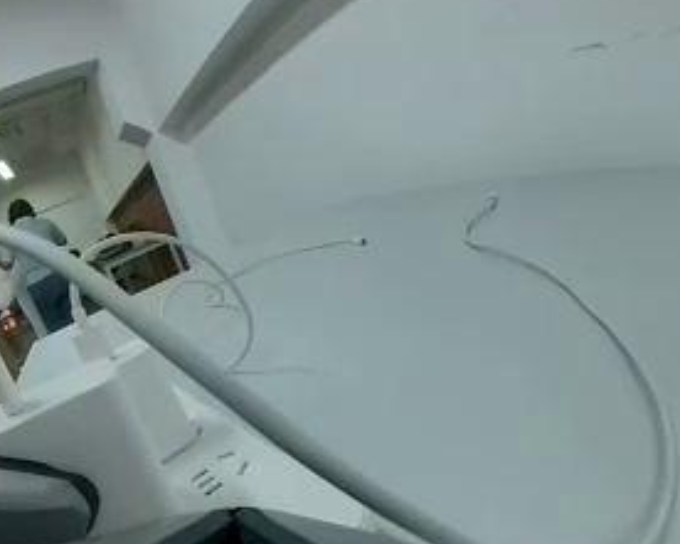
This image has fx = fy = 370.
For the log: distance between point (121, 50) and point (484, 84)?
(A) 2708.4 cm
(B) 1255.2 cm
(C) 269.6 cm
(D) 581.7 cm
C
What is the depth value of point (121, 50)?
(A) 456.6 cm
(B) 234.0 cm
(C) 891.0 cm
B
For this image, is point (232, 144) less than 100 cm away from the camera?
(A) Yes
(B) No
B
